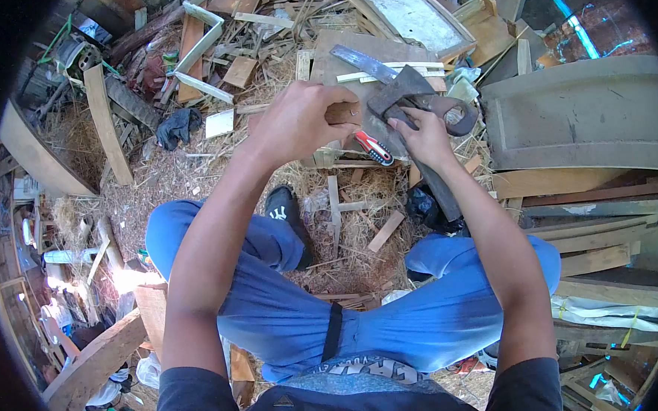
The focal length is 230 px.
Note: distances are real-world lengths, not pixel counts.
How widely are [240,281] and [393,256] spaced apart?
20.94 inches

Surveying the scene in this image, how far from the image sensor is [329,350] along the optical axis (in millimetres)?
358

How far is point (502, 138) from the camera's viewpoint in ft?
2.100

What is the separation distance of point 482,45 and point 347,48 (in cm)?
64.6

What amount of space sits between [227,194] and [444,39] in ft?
2.152

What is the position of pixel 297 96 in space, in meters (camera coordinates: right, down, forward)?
(-0.034, -0.115, 0.222)

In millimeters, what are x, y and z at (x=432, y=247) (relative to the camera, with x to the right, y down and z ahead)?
(278, 112, 568)

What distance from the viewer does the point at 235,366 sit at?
72.0 centimetres

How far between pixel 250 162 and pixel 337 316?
33.1 cm

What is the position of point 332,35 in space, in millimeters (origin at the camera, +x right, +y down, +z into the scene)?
(1, -387, 418)

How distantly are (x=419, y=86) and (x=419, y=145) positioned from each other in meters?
0.146

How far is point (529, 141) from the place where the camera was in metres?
0.529

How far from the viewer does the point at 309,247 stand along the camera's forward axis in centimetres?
73.0

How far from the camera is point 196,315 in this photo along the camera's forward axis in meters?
0.230

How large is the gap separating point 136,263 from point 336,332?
3.187 ft

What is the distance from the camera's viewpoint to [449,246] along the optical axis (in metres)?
0.506

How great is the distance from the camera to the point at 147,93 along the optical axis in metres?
0.741

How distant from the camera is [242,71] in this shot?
0.692 metres
